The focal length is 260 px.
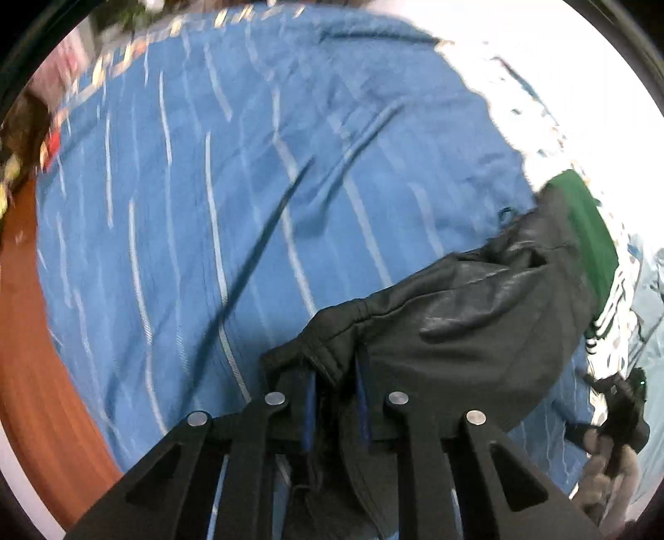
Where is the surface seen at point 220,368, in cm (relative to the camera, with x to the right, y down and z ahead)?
(-6.3, 4.8, 12.8)

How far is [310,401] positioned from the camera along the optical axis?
7.2 centimetres

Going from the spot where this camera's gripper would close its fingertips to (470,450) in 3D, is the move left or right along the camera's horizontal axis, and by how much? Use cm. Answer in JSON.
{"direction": "right", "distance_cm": 3.6}

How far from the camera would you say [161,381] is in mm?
113

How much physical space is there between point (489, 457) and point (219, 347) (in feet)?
0.443

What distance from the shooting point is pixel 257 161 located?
0.162 meters

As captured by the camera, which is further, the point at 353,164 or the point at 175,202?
the point at 353,164

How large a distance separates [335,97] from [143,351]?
0.265 m

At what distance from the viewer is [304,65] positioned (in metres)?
0.205

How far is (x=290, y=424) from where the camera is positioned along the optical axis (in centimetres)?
6.3

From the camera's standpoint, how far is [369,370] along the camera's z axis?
86mm

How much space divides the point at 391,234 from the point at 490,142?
0.865 ft

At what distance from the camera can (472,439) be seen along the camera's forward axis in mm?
51

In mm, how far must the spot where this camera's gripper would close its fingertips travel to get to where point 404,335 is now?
42

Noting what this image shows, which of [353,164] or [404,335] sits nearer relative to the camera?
[404,335]

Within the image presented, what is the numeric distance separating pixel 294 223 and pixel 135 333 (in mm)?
124

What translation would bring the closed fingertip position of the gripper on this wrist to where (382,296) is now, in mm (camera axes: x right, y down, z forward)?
(27, -27, 8)

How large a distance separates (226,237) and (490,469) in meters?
0.163

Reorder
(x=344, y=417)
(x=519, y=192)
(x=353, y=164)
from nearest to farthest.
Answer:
(x=344, y=417) < (x=353, y=164) < (x=519, y=192)

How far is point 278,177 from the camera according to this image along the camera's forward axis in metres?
0.164

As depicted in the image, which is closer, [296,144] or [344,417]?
[344,417]

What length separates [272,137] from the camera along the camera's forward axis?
171 millimetres

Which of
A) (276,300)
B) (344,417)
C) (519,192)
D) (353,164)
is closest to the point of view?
(344,417)

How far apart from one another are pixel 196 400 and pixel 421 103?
1.213 ft

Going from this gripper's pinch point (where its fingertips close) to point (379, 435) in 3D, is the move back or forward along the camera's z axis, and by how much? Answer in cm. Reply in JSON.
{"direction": "back", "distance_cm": 7.0}

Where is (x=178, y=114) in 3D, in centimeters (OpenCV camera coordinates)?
(-13.1, -14.3, 15.1)

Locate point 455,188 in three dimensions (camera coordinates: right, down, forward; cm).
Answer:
(12.0, -9.2, 21.6)
